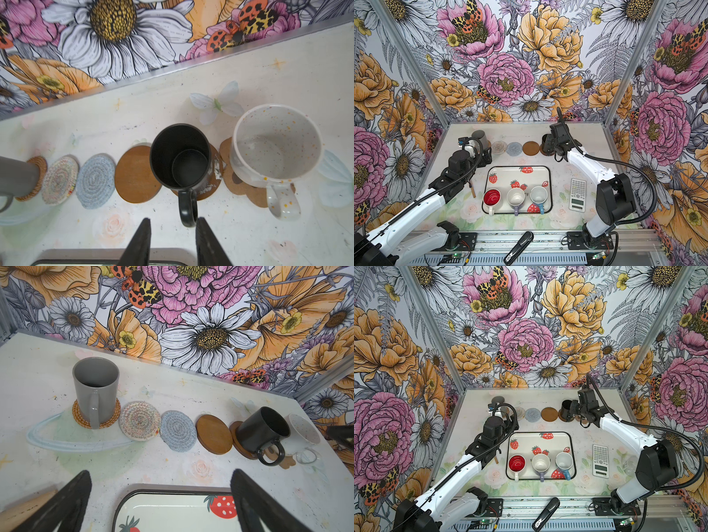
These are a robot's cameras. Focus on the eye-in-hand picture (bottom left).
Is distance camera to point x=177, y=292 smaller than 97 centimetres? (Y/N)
Y.
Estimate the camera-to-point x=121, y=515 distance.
24.5 centimetres.
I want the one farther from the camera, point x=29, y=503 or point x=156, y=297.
Point x=156, y=297.
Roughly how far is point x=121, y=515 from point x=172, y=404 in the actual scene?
27.5 centimetres.
